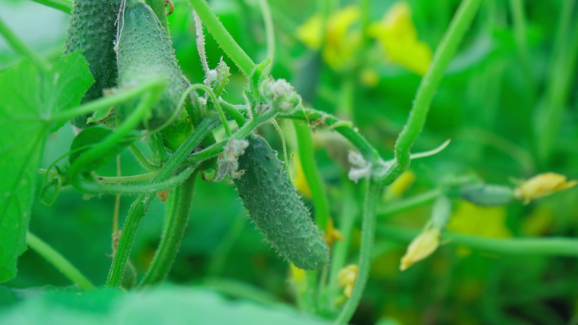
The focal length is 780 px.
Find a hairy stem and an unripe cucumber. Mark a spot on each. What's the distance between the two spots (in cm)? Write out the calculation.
Hairy stem: at (146, 199), depth ≈ 39.2 cm
Unripe cucumber: at (279, 207), depth ≈ 40.1 cm
Offset in the image plane ≈ 6.7 cm
Depth offset = 40.1 - 39.2 = 0.9 cm
Total distance = √(offset in the image plane² + depth offset²) = √(6.7² + 0.9²) = 6.8 cm
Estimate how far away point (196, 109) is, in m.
0.39
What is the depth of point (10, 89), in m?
0.35
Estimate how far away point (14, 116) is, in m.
0.35
